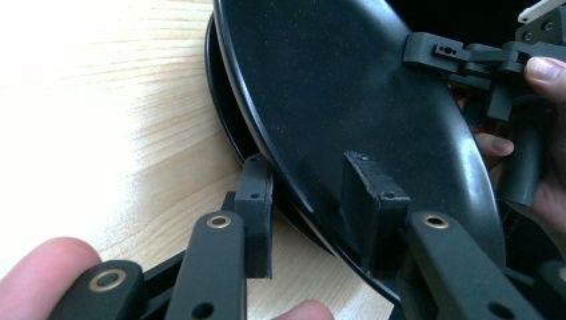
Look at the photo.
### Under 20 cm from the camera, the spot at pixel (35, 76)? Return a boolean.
True

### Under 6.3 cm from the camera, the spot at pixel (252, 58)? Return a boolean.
False

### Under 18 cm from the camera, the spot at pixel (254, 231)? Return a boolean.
True

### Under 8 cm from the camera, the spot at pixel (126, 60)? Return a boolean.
False

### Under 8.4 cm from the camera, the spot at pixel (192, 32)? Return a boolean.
False

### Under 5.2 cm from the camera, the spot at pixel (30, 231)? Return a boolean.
False

